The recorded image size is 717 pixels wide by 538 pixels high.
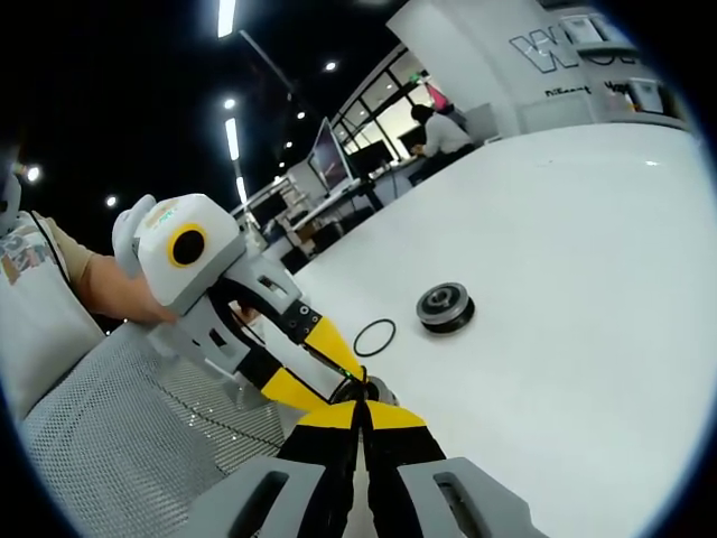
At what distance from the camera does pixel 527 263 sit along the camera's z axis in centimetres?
16.8

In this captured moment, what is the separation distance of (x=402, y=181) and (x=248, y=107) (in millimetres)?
2273

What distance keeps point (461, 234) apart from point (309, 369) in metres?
0.241

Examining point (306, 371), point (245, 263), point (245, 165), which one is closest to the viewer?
point (245, 263)

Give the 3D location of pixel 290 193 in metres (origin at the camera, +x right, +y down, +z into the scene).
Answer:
(-1.474, -1.899, 4.546)

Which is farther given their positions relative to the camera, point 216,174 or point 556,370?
point 216,174

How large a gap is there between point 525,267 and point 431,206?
323 millimetres

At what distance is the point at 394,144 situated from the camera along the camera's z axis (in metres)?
3.492

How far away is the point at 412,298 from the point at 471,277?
0.060 metres

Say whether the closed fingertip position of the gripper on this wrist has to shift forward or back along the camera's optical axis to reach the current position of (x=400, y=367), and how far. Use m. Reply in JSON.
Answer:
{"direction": "forward", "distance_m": 0.038}

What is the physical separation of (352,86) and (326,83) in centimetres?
55.2

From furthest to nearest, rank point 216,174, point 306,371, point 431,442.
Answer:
point 216,174 > point 306,371 > point 431,442

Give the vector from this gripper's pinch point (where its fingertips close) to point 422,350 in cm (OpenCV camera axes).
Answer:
(4.1, -1.3, 4.0)

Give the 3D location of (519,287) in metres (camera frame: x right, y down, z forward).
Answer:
(0.122, 0.002, 0.155)

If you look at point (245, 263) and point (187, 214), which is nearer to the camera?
point (187, 214)

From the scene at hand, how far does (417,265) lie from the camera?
0.281 m

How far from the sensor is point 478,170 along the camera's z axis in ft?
1.683

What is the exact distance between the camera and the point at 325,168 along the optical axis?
2.861 ft

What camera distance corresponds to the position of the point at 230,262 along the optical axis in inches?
6.12

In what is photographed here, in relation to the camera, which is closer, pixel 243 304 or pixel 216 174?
pixel 243 304

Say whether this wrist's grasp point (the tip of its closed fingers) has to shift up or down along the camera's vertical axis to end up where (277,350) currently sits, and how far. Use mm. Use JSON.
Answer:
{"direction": "down", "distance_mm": 27}

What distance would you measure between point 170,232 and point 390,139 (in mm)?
4207

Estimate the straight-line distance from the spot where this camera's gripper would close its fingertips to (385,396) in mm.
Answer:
13

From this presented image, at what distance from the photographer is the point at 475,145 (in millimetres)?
1838

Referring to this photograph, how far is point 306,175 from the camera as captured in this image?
15.587 feet

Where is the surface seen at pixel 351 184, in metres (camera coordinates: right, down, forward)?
(-0.031, -0.305, 0.679)

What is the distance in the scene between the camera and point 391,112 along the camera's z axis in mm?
3054
